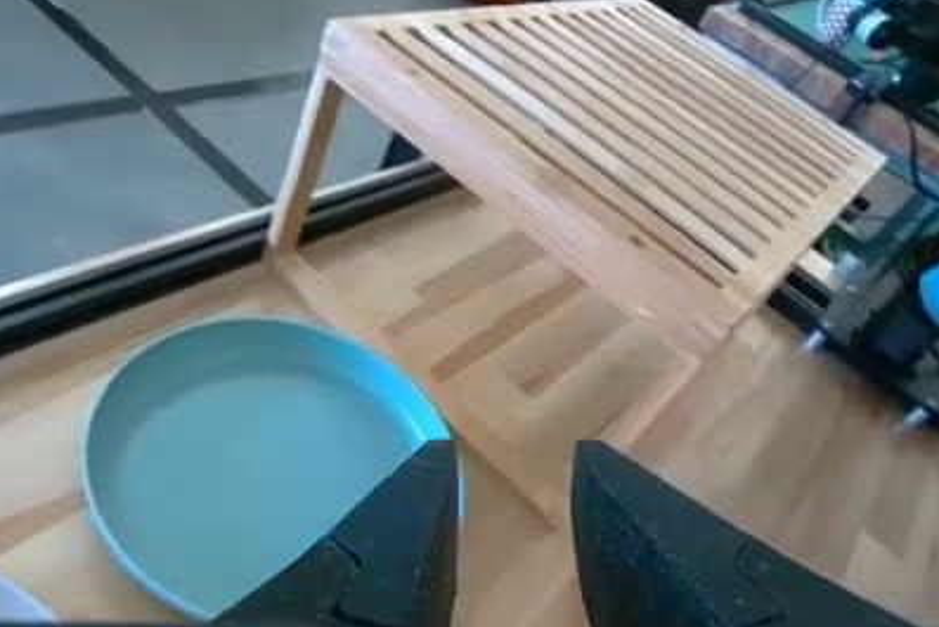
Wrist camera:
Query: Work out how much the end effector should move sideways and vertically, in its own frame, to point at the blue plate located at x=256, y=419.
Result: left: 11.7 cm, then down: 12.4 cm
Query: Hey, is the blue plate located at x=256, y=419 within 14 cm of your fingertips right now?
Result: no
